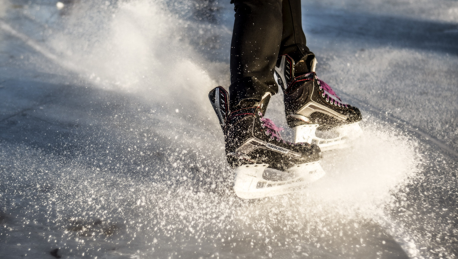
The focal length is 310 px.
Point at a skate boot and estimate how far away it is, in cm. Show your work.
Pixel: (262, 150)
Endpoints: (209, 94), (299, 188)
Apparent size = sqrt((299 - 209)**2 + (188 - 94)**2) = 130 px
Physical size ~ 34.5 cm
Depth = focal length * physical size / apparent size = 310 * 34.5 / 130 = 82.3 cm
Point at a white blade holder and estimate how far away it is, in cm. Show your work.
Pixel: (272, 188)
Endpoints: (233, 185), (324, 173)
Apparent size = sqrt((324 - 233)**2 + (185 - 173)**2) = 92 px
Physical size ~ 24.9 cm
Depth = focal length * physical size / apparent size = 310 * 24.9 / 92 = 83.9 cm
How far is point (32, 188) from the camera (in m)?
0.850
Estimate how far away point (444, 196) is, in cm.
85.9
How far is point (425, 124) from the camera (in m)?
1.106
